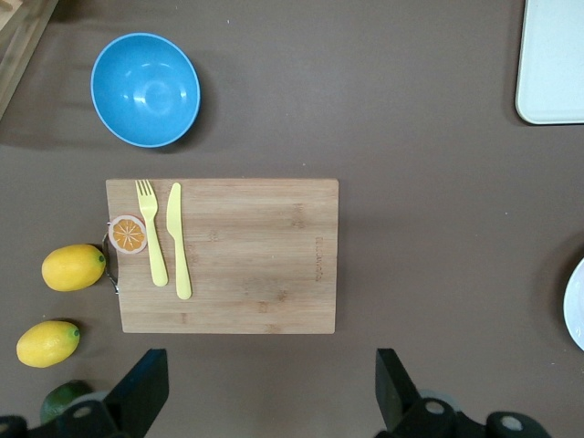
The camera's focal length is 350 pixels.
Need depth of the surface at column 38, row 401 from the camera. 0.583 meters.
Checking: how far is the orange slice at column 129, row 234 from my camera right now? 0.508 meters.
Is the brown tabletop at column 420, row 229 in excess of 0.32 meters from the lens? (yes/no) Yes.
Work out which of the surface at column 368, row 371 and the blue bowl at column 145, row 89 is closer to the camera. The blue bowl at column 145, row 89.
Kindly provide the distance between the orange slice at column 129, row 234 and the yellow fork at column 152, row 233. 0.036 meters.
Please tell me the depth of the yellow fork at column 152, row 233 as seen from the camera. 0.505 meters.
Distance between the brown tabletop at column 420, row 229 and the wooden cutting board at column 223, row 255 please 0.293 meters.
